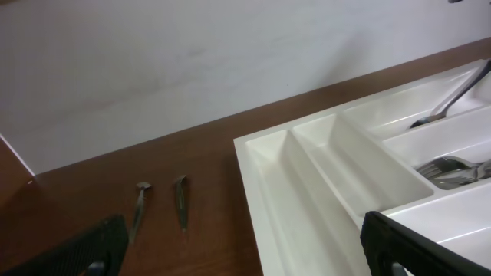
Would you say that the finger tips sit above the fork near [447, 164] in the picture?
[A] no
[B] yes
A
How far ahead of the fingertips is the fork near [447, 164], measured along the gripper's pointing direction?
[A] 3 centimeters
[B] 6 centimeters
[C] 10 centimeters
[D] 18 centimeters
D
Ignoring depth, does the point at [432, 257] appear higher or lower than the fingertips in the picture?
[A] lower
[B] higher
A
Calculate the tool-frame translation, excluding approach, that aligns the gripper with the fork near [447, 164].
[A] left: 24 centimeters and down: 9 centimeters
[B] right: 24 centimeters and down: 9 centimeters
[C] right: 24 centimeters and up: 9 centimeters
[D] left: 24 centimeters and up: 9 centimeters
B
